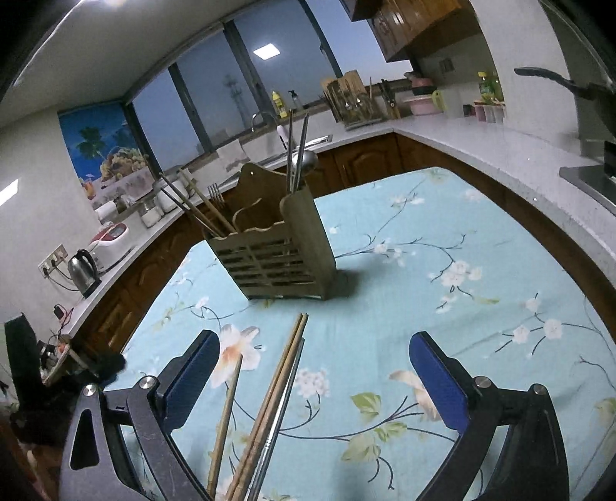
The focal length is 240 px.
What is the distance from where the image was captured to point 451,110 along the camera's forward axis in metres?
0.823

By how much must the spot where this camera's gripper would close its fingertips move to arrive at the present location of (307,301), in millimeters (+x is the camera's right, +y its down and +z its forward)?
(-8, 13, 182)

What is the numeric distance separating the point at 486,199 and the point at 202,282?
0.601 m

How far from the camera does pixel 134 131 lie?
5.323 ft

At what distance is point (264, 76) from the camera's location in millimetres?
1460

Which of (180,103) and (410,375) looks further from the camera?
(180,103)

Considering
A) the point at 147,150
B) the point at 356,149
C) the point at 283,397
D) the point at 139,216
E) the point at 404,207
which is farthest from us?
the point at 147,150

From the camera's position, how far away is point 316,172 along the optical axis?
1245 mm

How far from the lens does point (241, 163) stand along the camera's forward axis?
174.6 centimetres

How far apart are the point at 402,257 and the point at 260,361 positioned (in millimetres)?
226

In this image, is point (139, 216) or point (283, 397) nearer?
point (283, 397)

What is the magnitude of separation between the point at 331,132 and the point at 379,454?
1.800 metres

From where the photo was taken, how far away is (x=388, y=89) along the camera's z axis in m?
1.175

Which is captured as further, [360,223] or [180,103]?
[180,103]

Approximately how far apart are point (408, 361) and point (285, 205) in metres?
0.194

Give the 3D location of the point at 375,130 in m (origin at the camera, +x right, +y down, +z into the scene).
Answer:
(0.337, -0.724, 1.107)

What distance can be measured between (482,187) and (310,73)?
1.746 metres

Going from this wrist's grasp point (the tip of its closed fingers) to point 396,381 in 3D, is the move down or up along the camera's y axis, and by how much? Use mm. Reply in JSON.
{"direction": "down", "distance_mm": 66}

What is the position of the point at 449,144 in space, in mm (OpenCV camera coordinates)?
(364, -321, 498)

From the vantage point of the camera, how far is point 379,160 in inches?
45.91

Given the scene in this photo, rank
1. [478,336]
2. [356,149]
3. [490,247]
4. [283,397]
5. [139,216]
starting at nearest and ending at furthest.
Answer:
[478,336], [283,397], [490,247], [356,149], [139,216]

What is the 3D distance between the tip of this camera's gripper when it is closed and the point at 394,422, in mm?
112

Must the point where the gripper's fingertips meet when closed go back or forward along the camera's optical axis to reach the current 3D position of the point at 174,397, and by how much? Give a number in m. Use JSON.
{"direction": "back", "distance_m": 0.066}

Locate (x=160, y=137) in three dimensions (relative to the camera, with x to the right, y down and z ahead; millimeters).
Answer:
(-1530, -1268, 1758)

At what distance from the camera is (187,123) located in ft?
5.571

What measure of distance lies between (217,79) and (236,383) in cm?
225.9

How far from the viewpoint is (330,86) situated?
1224 millimetres
